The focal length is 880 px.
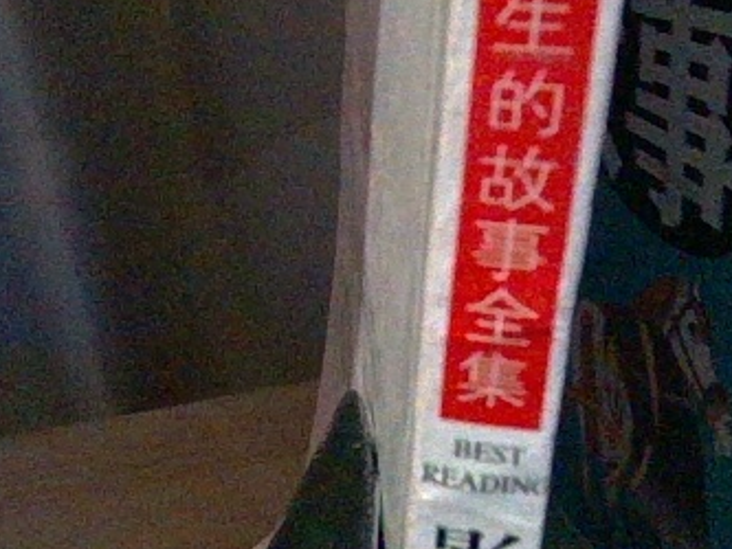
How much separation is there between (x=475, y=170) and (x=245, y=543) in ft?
0.768

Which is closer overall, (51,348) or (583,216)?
(583,216)

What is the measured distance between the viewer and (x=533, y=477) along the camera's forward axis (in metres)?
0.064

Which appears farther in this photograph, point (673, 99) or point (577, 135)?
point (673, 99)

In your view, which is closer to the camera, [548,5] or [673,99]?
[548,5]

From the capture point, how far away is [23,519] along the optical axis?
294mm

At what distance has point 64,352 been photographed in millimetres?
447

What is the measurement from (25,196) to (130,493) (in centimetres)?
18.0

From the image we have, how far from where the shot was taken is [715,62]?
0.422 ft

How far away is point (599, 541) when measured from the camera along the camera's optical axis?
202mm

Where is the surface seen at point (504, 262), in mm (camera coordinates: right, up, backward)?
(10, 1, -62)

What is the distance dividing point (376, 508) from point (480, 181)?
0.117ft

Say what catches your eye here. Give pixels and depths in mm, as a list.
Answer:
- dark-teal book [702, 255]: 143 mm

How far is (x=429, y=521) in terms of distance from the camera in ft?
0.214

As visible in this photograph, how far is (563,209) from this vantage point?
0.199 ft

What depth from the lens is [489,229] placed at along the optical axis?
62 mm

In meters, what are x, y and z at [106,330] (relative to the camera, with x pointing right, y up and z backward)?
(-0.134, -0.029, -0.449)

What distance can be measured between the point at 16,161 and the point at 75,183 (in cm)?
2.9
